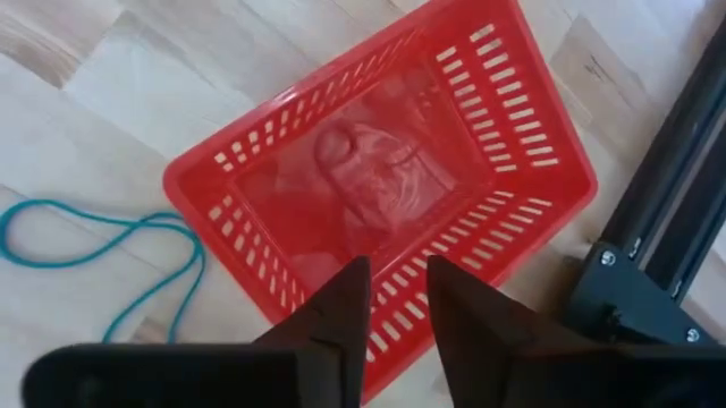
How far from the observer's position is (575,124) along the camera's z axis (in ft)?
0.794

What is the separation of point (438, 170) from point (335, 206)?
0.062 m

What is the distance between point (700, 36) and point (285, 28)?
1.008 ft

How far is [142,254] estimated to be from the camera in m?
0.166

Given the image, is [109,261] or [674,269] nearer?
[109,261]

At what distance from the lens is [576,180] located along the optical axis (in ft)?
0.579

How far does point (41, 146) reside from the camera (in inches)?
5.93

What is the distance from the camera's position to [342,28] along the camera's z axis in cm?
18.7

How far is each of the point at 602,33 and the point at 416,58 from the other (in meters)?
0.143

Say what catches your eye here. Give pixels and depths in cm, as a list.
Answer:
- bin [386,187]: 19.9 cm

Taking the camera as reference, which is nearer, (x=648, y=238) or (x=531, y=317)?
(x=531, y=317)

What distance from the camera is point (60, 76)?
0.151 meters

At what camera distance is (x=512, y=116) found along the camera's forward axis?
18.4cm

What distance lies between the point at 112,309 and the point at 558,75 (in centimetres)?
27.9

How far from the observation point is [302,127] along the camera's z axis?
0.178 meters

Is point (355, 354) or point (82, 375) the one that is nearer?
point (82, 375)

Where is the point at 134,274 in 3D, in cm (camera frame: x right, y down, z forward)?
(-10.4, 3.1, 16.6)

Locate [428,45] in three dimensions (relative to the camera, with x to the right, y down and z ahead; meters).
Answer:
(0.033, -0.082, 0.189)
